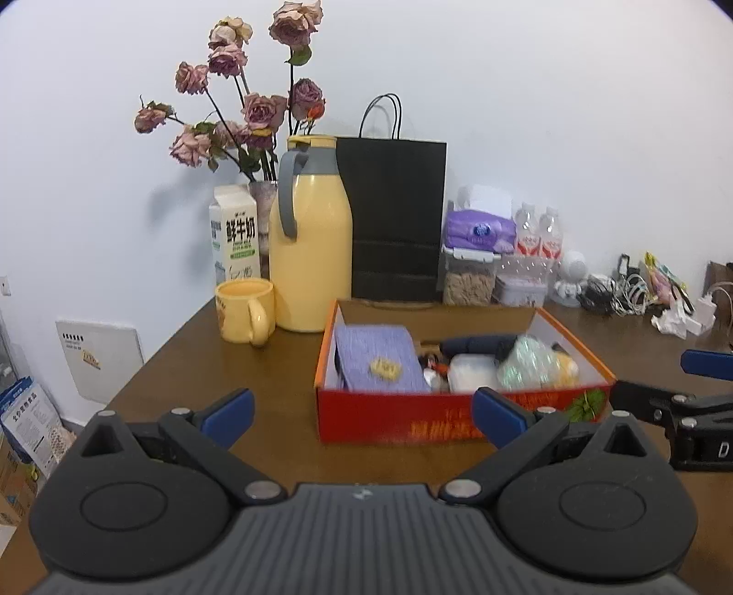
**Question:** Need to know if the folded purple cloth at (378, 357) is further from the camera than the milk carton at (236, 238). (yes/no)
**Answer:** no

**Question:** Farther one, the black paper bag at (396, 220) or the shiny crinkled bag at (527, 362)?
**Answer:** the black paper bag

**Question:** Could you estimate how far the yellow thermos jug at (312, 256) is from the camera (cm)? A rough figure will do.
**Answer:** 51 cm

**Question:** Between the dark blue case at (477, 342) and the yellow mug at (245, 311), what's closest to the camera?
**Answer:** the dark blue case

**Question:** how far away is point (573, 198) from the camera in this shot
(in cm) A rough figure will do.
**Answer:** 71 cm

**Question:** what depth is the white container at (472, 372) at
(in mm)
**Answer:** 355 mm

